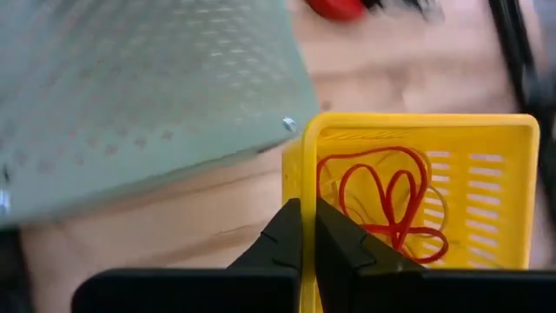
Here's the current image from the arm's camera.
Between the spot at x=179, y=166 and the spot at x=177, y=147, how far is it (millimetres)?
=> Estimated: 22 millimetres.
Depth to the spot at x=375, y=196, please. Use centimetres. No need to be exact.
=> That's 16 centimetres.
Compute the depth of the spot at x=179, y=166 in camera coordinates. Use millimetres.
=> The camera is 318 millimetres from the spot at x=179, y=166.
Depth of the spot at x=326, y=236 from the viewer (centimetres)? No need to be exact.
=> Looks like 8 centimetres.
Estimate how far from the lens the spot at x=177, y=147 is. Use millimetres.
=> It's 319 millimetres away.
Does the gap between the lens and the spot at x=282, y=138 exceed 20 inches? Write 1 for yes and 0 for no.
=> 0
